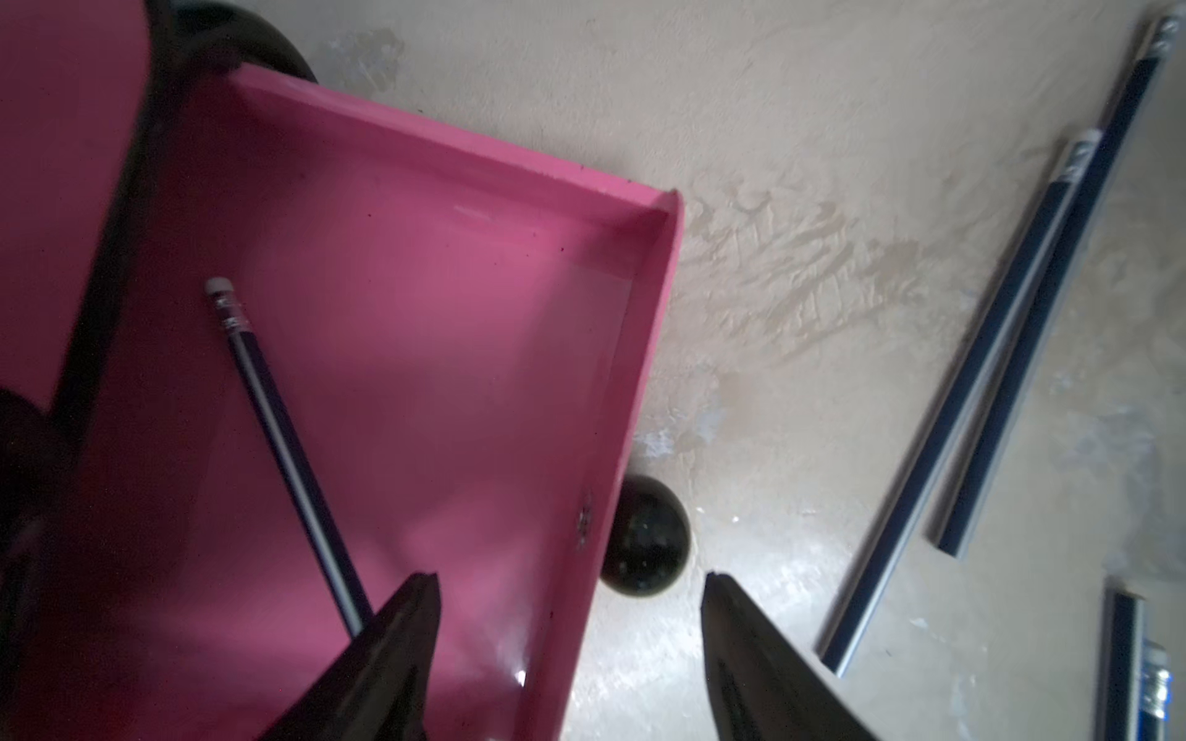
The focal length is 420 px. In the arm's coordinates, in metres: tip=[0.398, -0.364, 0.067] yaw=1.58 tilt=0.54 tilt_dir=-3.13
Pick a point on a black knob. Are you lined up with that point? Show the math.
Black knob: pixel (645, 540)
Where the gripper would land: (580, 579)
Gap right in the image ≈ 0.018 m
Gap up in the image ≈ 0.005 m
Image right, in the arm's axes = (cos(yaw), sin(yaw)) = (cos(1.58), sin(1.58)) = (-0.009, 1.000)
Image up, in the arm's axes = (-sin(yaw), cos(yaw)) = (-1.000, -0.009)
Move = gap right × image right + gap up × image up = 0.018 × (-0.009, 1.000) + 0.005 × (-1.000, -0.009) = (-0.005, 0.018) m
Target = tip + move = (0.398, -0.364) + (-0.005, 0.018) = (0.393, -0.346) m
Distance to move = √((-0.005)² + 0.018²) = 0.019 m
Lined up (within 0.02 m)? 0.019 < 0.02, so yes
